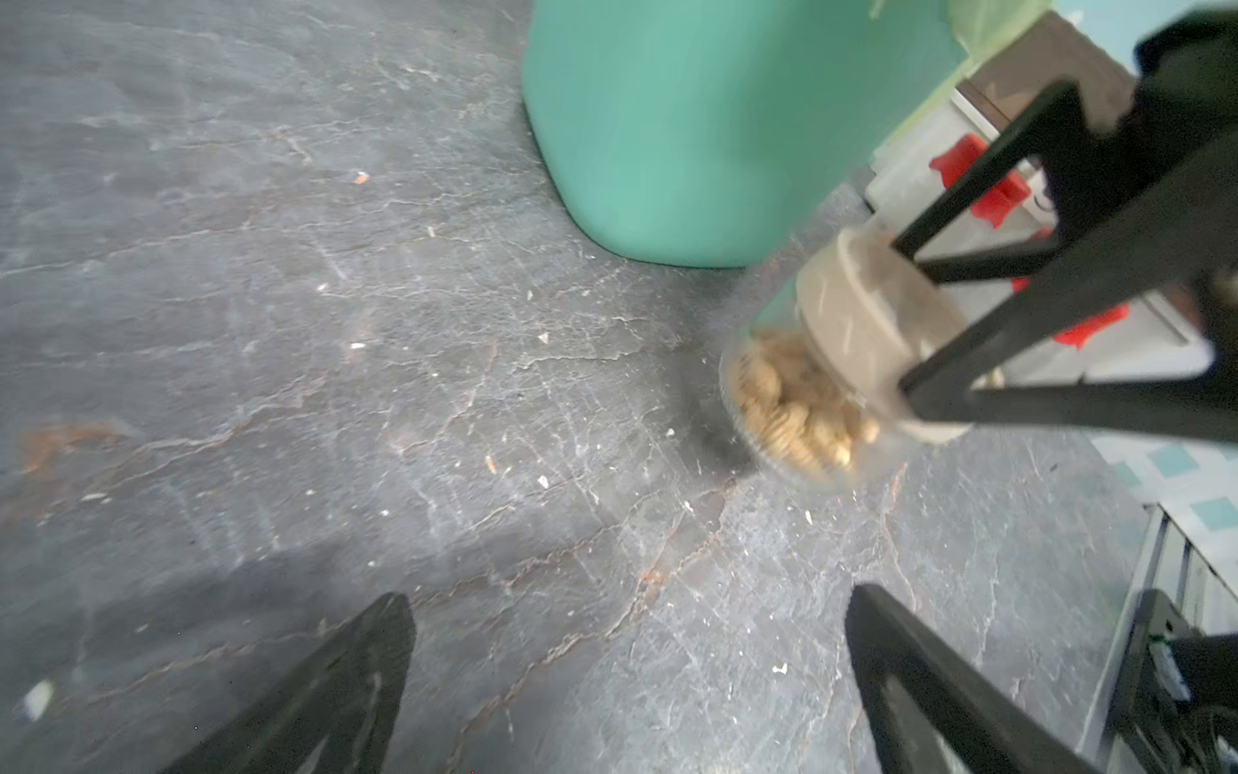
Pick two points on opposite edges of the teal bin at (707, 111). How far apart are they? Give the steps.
Actual size ~ 20.2 cm
Edge pixels: (534, 133), (890, 133)
Size in the image = 890 - 534 = 356 px
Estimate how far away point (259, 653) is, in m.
0.111
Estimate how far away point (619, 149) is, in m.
0.214
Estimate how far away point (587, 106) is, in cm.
22.0
